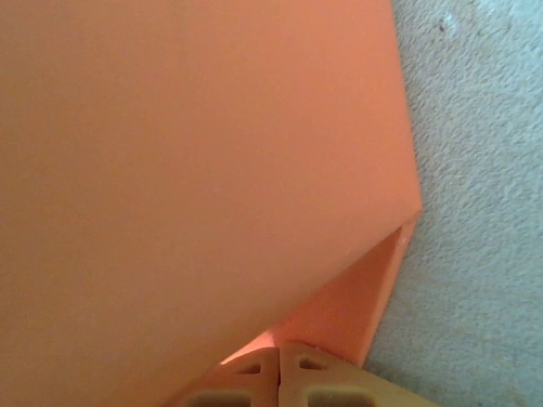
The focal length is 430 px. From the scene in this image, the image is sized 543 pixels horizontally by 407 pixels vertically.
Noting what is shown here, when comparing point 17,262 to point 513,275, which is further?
point 513,275

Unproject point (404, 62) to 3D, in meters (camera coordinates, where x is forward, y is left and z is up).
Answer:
(0.065, -0.020, 0.022)

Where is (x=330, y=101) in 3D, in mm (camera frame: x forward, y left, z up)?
(56, -8, 14)

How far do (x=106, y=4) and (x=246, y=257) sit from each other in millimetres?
29

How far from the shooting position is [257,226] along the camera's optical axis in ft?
0.16

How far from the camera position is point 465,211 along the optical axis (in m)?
0.06

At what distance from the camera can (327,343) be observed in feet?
0.28

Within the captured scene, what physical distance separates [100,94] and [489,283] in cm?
5.8

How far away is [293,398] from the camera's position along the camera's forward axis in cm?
6.8

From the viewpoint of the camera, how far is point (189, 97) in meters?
0.04

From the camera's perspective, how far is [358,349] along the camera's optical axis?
0.08 meters

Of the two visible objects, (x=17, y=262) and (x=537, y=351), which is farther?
(x=537, y=351)

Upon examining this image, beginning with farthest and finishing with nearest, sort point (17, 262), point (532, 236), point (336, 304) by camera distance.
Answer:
point (336, 304) → point (532, 236) → point (17, 262)

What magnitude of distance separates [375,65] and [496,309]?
0.04 meters

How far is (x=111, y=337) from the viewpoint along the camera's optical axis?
41mm

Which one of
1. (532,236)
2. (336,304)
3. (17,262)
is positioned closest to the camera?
(17,262)

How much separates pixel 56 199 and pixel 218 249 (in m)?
0.02

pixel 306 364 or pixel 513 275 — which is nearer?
pixel 513 275

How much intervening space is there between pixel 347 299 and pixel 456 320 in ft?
0.06

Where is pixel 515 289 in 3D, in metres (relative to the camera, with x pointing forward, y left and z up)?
(0.061, -0.036, -0.013)

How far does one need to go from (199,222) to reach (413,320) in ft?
0.15

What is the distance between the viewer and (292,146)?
0.173 ft

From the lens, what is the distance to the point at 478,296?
0.212 feet
